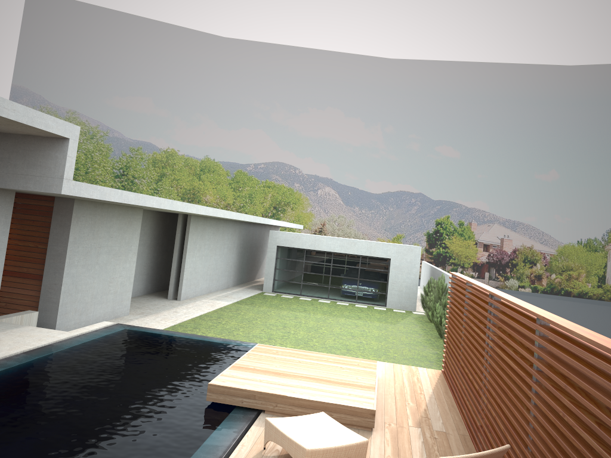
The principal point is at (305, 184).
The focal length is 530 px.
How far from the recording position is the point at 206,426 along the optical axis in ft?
18.4

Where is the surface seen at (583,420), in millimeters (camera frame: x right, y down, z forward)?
(1551, 1316, 2939)

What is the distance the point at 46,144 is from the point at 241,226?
16.5m

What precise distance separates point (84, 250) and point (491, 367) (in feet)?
31.4

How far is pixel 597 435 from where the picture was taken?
2.90 meters

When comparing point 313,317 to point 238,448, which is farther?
point 313,317

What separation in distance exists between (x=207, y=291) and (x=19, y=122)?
14.3 m

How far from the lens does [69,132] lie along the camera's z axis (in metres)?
8.63

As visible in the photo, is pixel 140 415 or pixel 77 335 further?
pixel 77 335

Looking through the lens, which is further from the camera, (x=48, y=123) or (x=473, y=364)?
(x=48, y=123)

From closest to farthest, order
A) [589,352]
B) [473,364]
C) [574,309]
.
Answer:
[589,352]
[473,364]
[574,309]

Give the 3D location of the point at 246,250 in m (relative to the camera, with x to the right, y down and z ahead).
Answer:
(-2.94, 3.24, 26.07)

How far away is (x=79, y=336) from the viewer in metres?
8.96

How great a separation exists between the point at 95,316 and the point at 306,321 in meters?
6.58

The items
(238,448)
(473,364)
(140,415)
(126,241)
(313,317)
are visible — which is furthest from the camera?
(313,317)

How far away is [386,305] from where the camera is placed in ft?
75.1

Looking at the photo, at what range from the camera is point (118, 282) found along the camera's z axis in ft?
45.1

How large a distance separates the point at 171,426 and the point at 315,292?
18.3m

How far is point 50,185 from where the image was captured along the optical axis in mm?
8615

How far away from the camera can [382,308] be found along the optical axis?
74.5ft

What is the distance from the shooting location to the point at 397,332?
16620mm

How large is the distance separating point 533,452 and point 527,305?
1.19 m

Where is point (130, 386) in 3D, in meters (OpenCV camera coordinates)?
(-2.21, 2.55, 6.68)
